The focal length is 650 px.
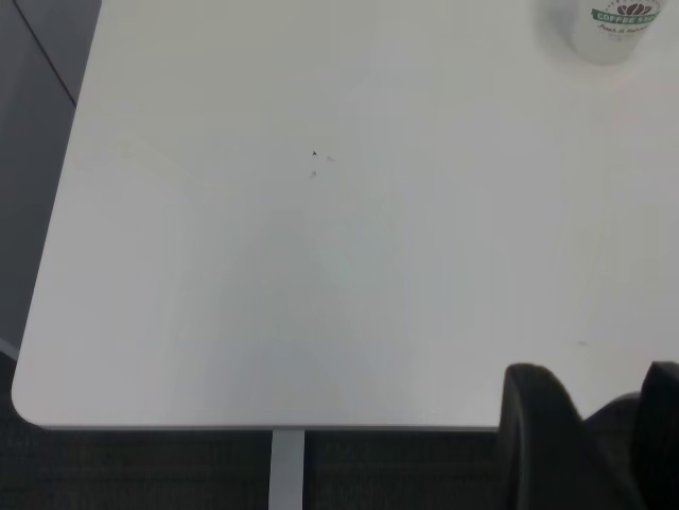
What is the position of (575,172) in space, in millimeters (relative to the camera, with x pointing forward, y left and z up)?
(548, -192, 76)

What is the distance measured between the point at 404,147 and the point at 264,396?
0.800ft

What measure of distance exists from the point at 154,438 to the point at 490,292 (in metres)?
0.991

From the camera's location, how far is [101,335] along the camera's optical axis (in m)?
0.494

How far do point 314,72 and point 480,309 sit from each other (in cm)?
27.0

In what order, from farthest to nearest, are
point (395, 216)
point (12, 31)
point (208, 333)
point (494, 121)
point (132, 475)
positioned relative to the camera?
point (132, 475) → point (12, 31) → point (494, 121) → point (395, 216) → point (208, 333)

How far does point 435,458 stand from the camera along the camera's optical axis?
4.158ft

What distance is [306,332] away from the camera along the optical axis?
0.492 m

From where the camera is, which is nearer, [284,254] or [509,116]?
[284,254]

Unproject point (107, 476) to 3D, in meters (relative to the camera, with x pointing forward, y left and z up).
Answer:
(1.270, 0.462, -0.414)

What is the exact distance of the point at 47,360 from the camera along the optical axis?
48.6cm

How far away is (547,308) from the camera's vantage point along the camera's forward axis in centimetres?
49.6

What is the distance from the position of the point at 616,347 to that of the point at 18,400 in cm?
43.7

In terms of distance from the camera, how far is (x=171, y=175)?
1.821 ft

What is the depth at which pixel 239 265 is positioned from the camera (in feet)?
1.698

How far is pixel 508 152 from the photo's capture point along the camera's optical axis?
558 mm

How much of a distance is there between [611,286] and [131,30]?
0.492 meters

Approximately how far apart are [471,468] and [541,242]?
2.791 ft

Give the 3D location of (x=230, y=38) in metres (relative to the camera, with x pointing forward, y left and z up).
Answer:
(0.621, 0.110, 0.213)

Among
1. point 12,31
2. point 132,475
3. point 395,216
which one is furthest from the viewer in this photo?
point 132,475

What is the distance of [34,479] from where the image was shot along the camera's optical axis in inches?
50.10

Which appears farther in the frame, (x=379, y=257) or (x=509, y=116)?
(x=509, y=116)
